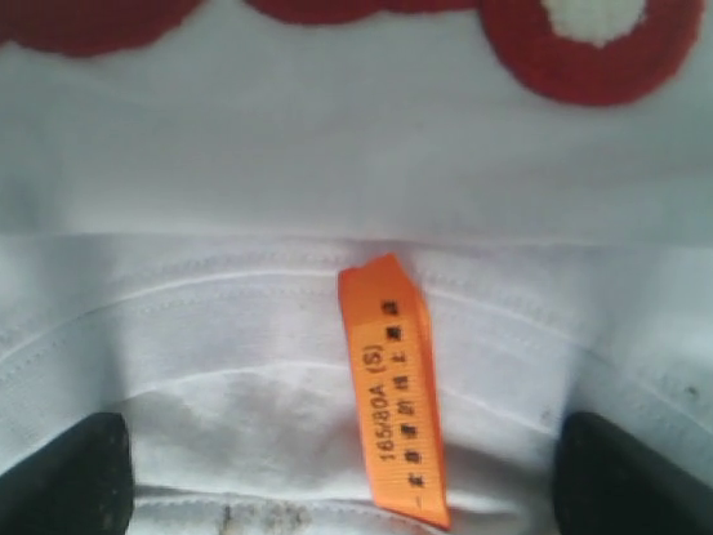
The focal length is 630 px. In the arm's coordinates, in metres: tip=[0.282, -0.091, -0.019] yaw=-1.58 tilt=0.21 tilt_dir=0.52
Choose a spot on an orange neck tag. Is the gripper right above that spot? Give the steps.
Orange neck tag: pixel (395, 387)
Where the gripper would land: (341, 452)
Offset right in the picture ~ 0.010 m
Offset up in the picture ~ 0.017 m
Picture right, in the arm's axes = (cos(yaw), sin(yaw)) = (cos(-1.58), sin(-1.58)) = (-0.009, -1.000)
Picture up, in the arm's axes = (-sin(yaw), cos(yaw)) = (1.000, -0.009)
Move = offset right * picture right + offset up * picture up = 0.010 * (-0.009, -1.000) + 0.017 * (1.000, -0.009) = (0.017, -0.010) m
New position = tip + move = (0.282, -0.091) + (0.017, -0.010) = (0.299, -0.101) m
Distance to move = sqrt(0.017**2 + (-0.010)**2) = 0.01972 m
Lined up (within 0.02 m)? 0.01972 < 0.02, so yes
